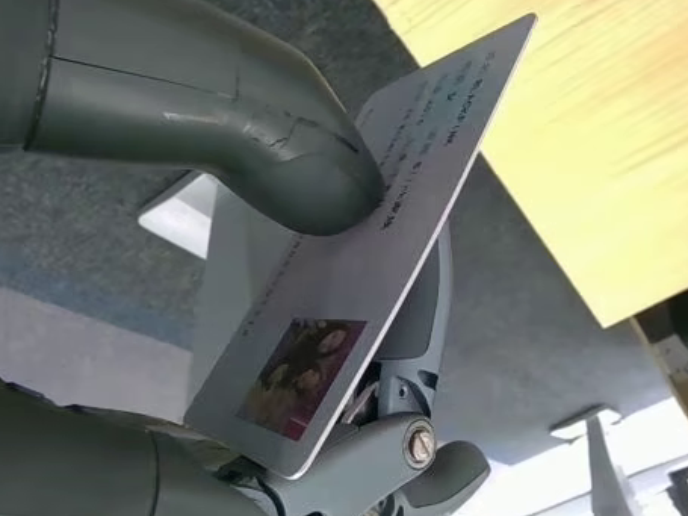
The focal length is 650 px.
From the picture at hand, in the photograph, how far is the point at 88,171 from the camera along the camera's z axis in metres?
1.24

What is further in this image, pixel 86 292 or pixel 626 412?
pixel 626 412

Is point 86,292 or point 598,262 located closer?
point 598,262

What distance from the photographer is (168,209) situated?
4.365ft

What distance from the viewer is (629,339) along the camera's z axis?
2.57 meters

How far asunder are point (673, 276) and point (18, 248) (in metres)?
1.26

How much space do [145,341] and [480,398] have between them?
151.8 cm

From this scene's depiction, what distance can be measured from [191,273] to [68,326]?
34.7cm

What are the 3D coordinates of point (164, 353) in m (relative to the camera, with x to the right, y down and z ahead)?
(-0.504, 0.269, 1.814)

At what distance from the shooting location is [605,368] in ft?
9.13

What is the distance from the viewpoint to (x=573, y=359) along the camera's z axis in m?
2.61

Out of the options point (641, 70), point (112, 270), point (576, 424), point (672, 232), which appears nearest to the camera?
point (641, 70)

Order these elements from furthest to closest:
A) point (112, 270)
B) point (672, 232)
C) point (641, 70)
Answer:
1. point (112, 270)
2. point (672, 232)
3. point (641, 70)

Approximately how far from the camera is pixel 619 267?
19.11 inches

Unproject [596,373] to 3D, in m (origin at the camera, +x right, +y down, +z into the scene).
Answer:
(1.107, 0.505, 2.808)

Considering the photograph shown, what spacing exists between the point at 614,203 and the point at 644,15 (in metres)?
0.14

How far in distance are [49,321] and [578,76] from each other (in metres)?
1.53

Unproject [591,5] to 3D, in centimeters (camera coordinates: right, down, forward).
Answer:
(10.8, -10.9, 28.8)

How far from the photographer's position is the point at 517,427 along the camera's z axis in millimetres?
3142

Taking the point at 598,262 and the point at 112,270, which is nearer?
the point at 598,262

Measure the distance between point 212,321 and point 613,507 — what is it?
261.5cm

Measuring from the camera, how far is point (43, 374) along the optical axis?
5.785ft

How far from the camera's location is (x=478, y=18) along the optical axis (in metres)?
0.28
